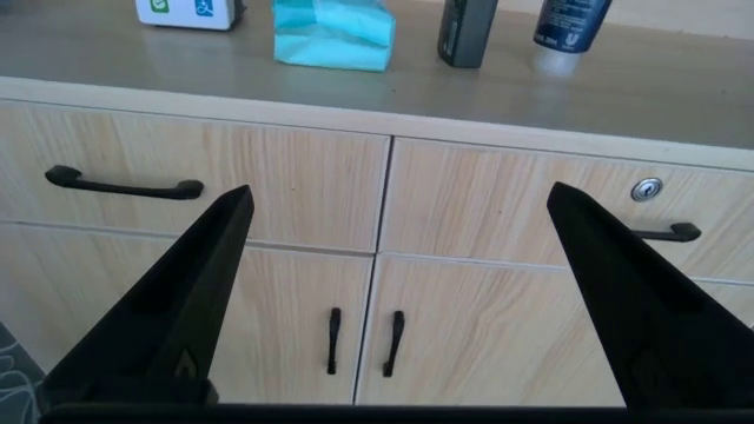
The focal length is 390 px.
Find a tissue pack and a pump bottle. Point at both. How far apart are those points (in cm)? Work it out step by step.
Tissue pack: pixel (332, 28), depth ≈ 34.2 cm
Pump bottle: pixel (469, 28), depth ≈ 38.3 cm
Difference in the image plane ≈ 13.3 cm
Depth difference = 38.3 - 34.2 = 4.1 cm
Total distance = sqrt(difference in the image plane^2 + depth difference^2) = sqrt(13.3^2 + 4.1^2) = 13.9 cm
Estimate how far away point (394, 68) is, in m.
0.380
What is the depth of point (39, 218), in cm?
37.3
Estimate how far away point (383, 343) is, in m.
0.498
